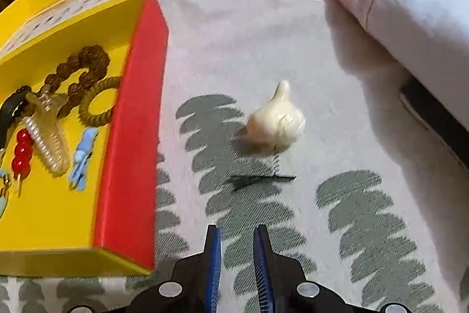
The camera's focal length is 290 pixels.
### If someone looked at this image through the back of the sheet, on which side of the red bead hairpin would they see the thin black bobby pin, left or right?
left

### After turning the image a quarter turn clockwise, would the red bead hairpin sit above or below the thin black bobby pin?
above

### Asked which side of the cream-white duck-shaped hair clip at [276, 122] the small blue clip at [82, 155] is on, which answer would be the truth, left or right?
left

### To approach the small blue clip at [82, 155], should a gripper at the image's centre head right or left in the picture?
left

